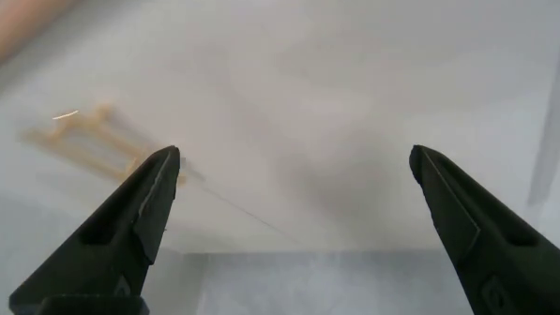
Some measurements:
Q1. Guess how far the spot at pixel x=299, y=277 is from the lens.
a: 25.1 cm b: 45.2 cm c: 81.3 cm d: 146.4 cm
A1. c

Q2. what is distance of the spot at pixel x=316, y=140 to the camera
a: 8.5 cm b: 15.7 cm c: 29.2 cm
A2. c

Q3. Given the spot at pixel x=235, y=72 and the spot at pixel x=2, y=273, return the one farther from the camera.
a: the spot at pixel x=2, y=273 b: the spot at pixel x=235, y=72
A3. a

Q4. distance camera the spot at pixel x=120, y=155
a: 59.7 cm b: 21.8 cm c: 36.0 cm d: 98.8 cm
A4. c

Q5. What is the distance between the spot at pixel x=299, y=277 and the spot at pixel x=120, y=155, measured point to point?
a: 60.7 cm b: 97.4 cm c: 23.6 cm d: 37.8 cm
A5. a

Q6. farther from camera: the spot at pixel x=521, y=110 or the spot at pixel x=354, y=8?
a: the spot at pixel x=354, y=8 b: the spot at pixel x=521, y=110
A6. b

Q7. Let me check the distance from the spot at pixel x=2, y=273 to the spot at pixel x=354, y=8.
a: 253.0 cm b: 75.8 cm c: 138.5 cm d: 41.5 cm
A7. b

